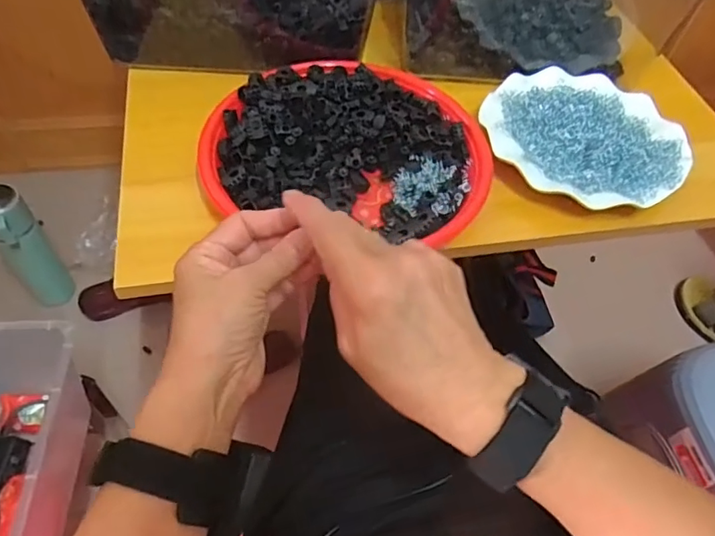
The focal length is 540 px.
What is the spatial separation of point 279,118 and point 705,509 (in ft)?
1.261

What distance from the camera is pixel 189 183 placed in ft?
1.493

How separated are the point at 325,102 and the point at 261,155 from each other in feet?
0.254

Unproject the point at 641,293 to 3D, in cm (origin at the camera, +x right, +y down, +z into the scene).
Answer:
(63.2, 5.7, 120.0)

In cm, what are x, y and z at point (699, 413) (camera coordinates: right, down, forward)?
(37.6, 16.0, 59.2)

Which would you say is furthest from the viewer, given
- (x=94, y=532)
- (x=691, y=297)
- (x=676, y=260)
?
(x=676, y=260)

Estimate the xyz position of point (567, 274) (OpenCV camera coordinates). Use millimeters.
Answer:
(496, 15, 1271)

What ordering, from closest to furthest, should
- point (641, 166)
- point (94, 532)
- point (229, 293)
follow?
point (94, 532), point (229, 293), point (641, 166)

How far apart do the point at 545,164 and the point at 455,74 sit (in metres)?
0.147

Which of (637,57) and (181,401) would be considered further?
(637,57)

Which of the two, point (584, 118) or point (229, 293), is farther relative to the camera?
point (584, 118)

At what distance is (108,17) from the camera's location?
1.617 ft

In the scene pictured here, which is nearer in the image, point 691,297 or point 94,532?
point 94,532

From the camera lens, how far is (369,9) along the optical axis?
19.46 inches

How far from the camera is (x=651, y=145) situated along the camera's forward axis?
49.1 centimetres

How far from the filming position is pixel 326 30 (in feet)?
1.686

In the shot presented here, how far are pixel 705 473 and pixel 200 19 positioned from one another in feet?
2.296

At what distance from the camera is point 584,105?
509 mm

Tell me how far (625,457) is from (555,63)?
1.450 feet

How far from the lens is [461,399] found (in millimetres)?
268

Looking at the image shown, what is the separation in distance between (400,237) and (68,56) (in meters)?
0.983

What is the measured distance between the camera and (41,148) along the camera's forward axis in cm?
114.7

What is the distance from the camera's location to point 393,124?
48.3 cm
